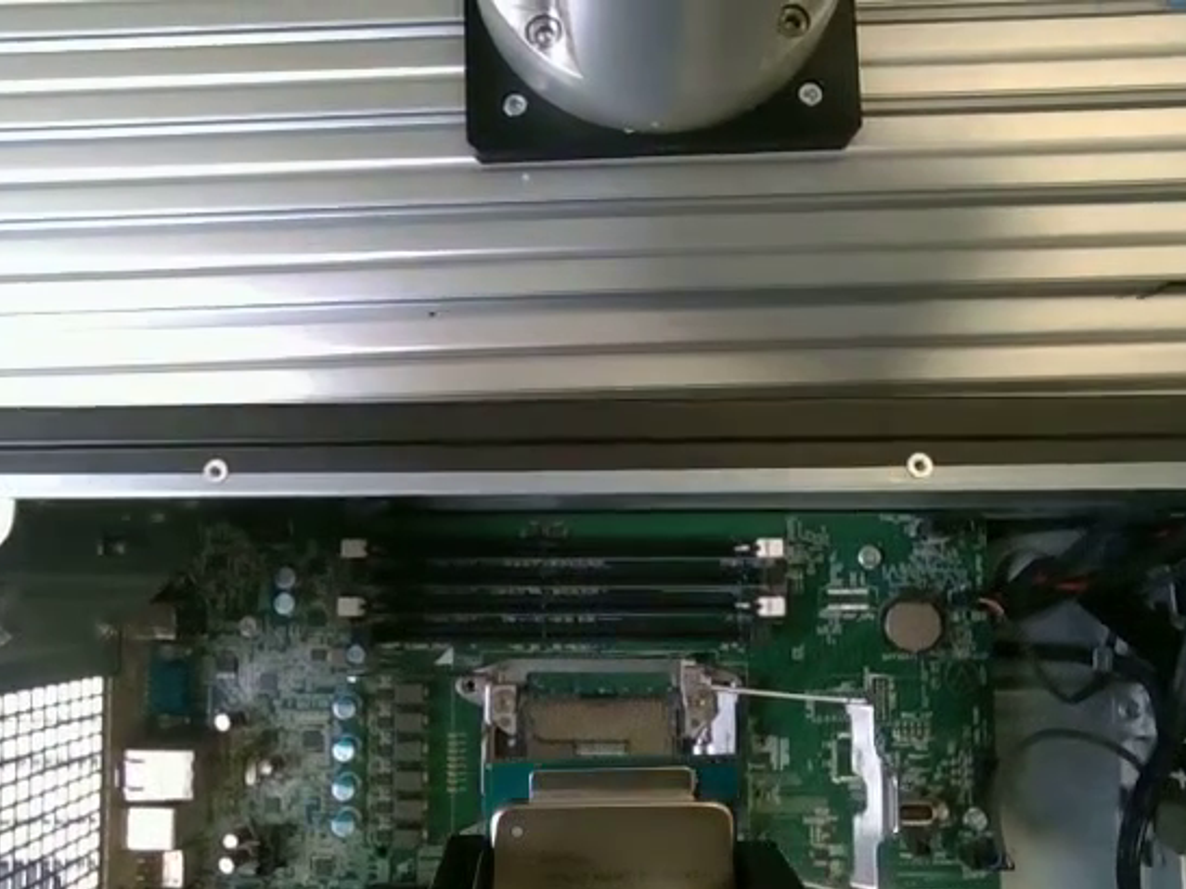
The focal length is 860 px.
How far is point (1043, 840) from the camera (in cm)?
32.2
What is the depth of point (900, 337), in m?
0.35
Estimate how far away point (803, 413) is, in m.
0.17
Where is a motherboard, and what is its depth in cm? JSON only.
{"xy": [380, 662], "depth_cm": 32.0}
